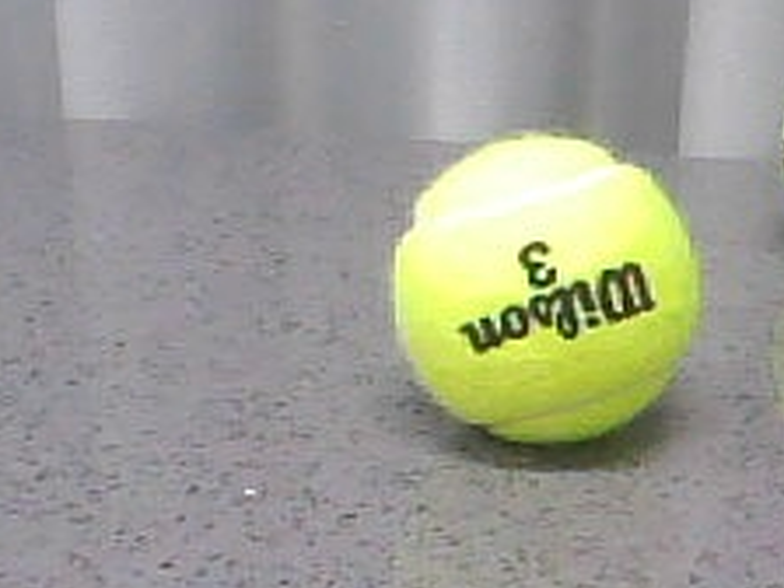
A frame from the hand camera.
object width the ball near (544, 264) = 6.6 cm.
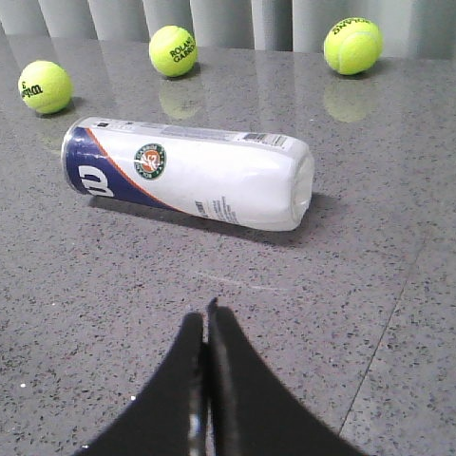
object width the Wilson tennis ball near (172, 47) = 6.6 cm.
